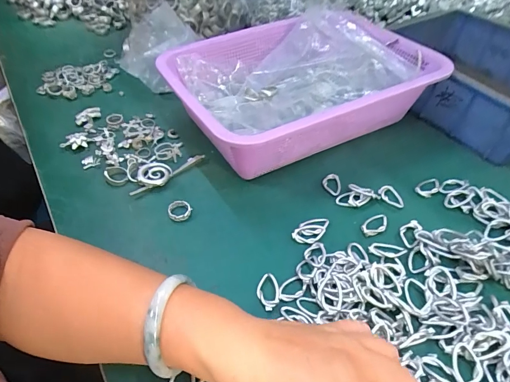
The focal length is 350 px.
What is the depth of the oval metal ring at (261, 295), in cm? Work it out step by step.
Opposite edges: (268, 273), (268, 311)
Real size ≈ 3.4 cm
Size in the image = 311 - 273 = 38 px
Depth = focal length × real size / size in the image = 350 × 3.4 / 38 = 31.3 cm
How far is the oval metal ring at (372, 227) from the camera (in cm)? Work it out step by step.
Opposite edges: (361, 230), (387, 219)
Real size ≈ 2.8 cm
Size in the image = √((387 - 361)² + (230 - 219)²) = 28 px
Depth = focal length × real size / size in the image = 350 × 2.8 / 28 = 35.0 cm
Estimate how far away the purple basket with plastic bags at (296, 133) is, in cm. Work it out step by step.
Opposite edges: (208, 139), (437, 52)
Real size ≈ 31.5 cm
Size in the image = √((437 - 208)² + (139 - 52)²) = 245 px
Depth = focal length × real size / size in the image = 350 × 31.5 / 245 = 45.0 cm
